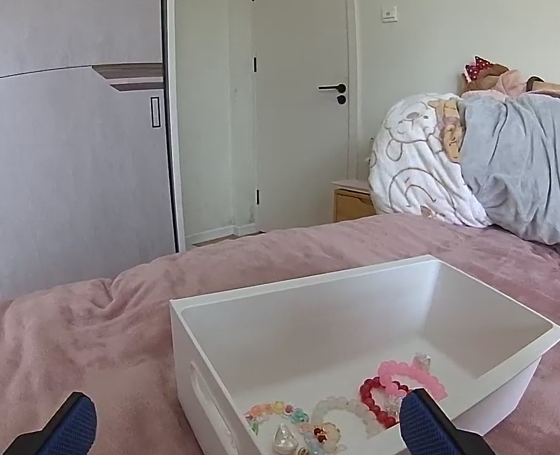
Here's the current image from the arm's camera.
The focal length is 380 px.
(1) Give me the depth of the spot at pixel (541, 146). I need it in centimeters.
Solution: Approximately 80 centimeters
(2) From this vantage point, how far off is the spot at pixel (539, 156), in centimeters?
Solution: Approximately 79 centimeters
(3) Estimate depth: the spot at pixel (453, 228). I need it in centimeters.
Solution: Approximately 89 centimeters
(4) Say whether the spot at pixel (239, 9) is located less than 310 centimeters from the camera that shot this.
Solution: Yes
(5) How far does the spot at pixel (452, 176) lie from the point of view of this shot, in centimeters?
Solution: Approximately 90 centimeters
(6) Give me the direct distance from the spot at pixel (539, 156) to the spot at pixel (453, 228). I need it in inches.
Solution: Approximately 12 inches
